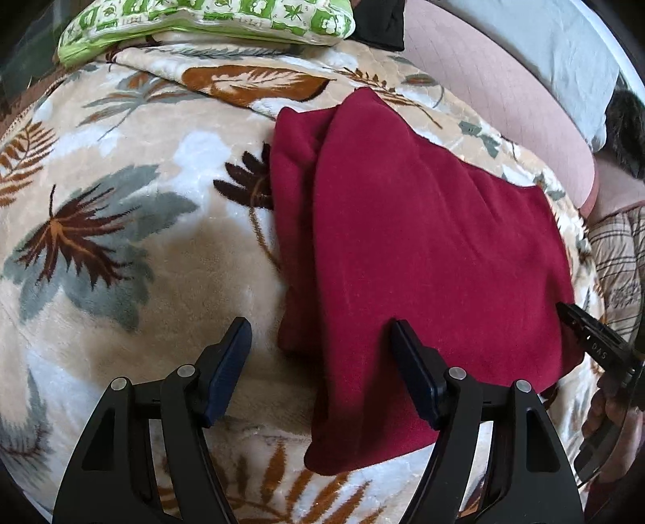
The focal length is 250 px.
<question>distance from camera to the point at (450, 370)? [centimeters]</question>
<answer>7.2 centimeters</answer>
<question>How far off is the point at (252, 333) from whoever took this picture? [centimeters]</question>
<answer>11.6 centimeters</answer>
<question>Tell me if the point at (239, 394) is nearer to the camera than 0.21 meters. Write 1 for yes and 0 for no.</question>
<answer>1</answer>
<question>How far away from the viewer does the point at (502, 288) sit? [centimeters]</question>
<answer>13.7 centimeters</answer>
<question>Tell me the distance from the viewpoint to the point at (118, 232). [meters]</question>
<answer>0.110 meters</answer>
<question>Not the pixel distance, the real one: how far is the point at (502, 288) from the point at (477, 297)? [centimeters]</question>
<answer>3.1 centimeters</answer>
